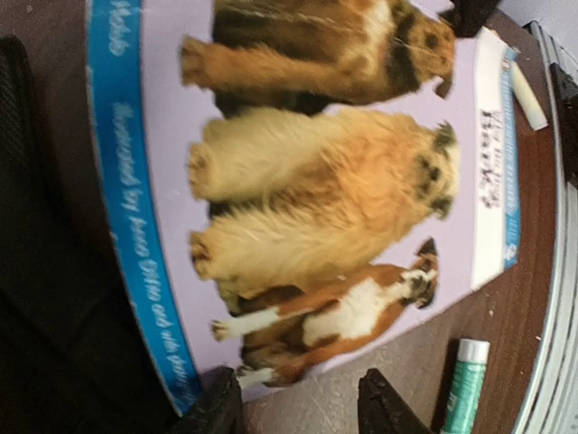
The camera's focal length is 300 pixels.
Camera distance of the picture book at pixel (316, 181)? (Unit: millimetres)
That's 93 millimetres.

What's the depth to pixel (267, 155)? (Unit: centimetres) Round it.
Roughly 8 centimetres from the viewpoint.

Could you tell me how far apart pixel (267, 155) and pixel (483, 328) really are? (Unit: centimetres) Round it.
roughly 19 centimetres

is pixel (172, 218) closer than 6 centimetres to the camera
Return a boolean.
false

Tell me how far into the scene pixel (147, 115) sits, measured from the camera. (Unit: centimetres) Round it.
About 6 centimetres.

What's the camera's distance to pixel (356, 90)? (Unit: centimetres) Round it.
It's 9 centimetres away.

